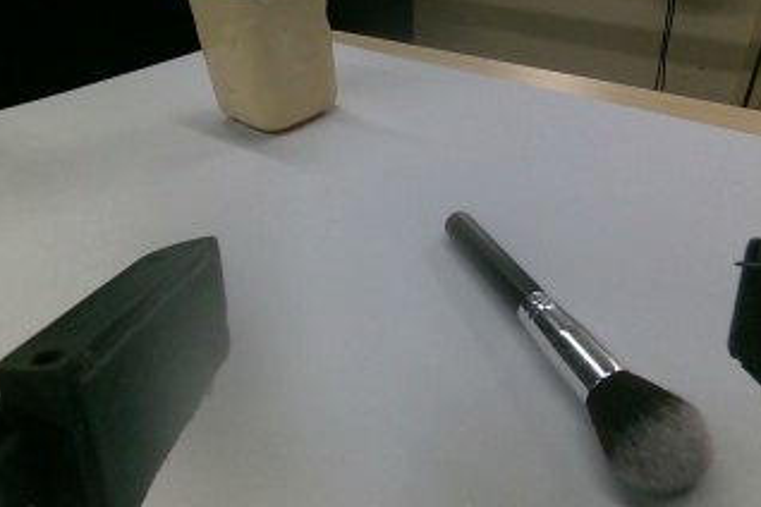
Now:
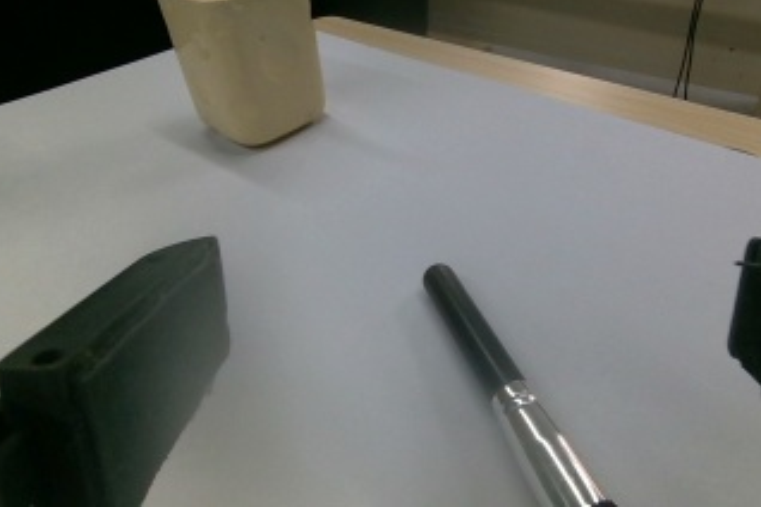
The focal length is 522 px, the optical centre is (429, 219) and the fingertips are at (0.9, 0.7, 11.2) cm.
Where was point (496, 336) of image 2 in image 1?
[516, 262]
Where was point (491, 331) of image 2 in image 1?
[512, 259]
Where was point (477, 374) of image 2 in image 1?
[501, 295]
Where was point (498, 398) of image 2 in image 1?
[523, 307]
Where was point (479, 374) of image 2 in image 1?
[503, 294]
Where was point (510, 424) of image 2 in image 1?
[537, 326]
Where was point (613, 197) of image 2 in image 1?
[610, 163]
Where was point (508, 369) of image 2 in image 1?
[529, 286]
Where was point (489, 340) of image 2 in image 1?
[510, 266]
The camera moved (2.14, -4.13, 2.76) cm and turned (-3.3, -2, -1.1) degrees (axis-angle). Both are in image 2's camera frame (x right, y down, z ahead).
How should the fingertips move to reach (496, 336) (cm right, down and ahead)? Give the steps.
In image 1: (516, 262)
Lens distortion: small
Corrected for the turn = (516, 262) rotated by (3.3, 2, 1.1) degrees = (534, 234)
Disparity in y = 234 − 336 = -102 px
Pixels from centre = 234 − 219 = 15 px
Depth = (focal length × move down − pixels from centre × move ahead) / disparity = (522 × (-4.13) − 15 × 2.76) / (-102) = (-2155.86 − 41.4) / (-102) = -2197.26 / (-102) = 21.5 cm
Right of the camera = (x − centre x) × depth / focal length = (496 − 429) × 21.5 / 522 = 2.8 cm
Down from the camera = (y − centre y) × depth / focal length = (336 − 219) × 21.5 / 522 = 4.8 cm
Offset = (right, down, depth) − fingertips = (2.8, 4.8, 21.5) − (0.9, 0.7, 11.2) = (1.9, 4.1, 10.3) cm
Between the fingers? no
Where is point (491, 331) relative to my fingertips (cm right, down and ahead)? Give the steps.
In image 1: (512, 259)
Lens distortion: small
Corrected for the turn = (512, 259) rotated by (3.3, 2, 1.1) degrees = (530, 231)
Disparity in y = 231 − 331 = -100 px
Pixels from centre = 231 − 219 = 12 px
Depth = (focal length × move down − pixels from centre × move ahead) / disparity = (522 × (-4.13) − 12 × 2.76) / (-100) = (-2155.86 − 33.12) / (-100) = -2188.98 / (-100) = 21.9 cm
Right of the camera = (x − centre x) × depth / focal length = (491 − 429) × 21.9 / 522 = 2.6 cm
Down from the camera = (y − centre y) × depth / focal length = (331 − 219) × 21.9 / 522 = 4.7 cm
Offset = (right, down, depth) − fingertips = (2.6, 4.7, 21.9) − (0.9, 0.7, 11.2) = (1.7, 4.0, 10.7) cm
Between the fingers? no
